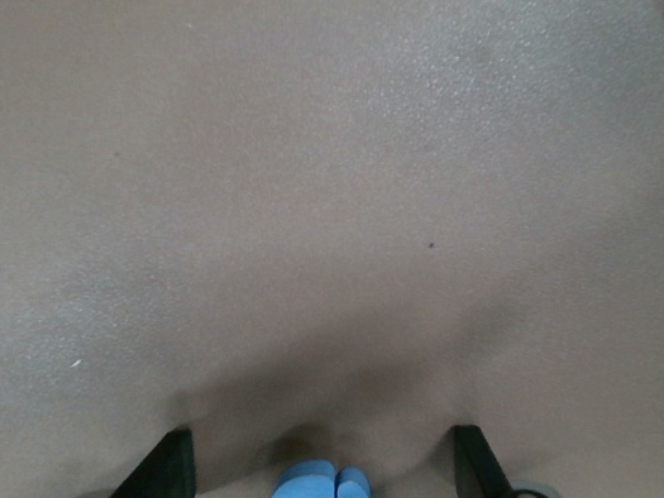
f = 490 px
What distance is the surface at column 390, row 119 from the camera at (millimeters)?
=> ~138 mm
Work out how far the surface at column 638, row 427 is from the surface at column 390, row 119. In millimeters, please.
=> ~118 mm
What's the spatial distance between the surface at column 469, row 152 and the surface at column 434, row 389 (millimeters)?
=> ~70 mm
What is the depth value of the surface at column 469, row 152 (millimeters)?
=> ~137 mm
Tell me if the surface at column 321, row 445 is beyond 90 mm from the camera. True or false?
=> true
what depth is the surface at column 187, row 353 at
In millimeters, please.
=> ~146 mm
